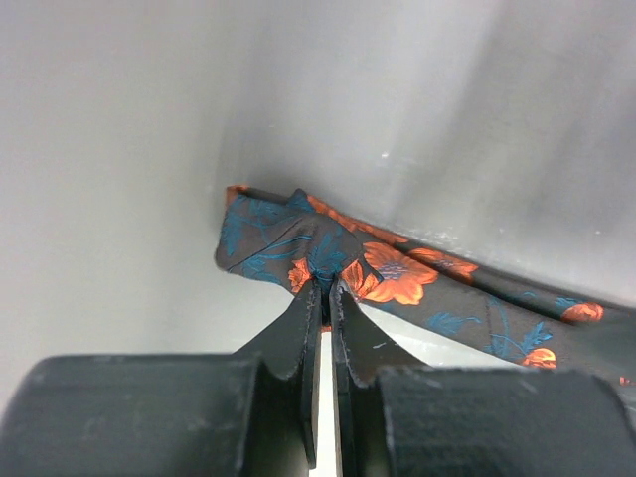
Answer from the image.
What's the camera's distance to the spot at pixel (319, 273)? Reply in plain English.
About 145mm from the camera.
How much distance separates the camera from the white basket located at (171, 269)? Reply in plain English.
I can't find the white basket in this picture.
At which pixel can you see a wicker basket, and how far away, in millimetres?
There isn't a wicker basket in this view.
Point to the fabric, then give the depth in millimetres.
(397, 273), 183mm
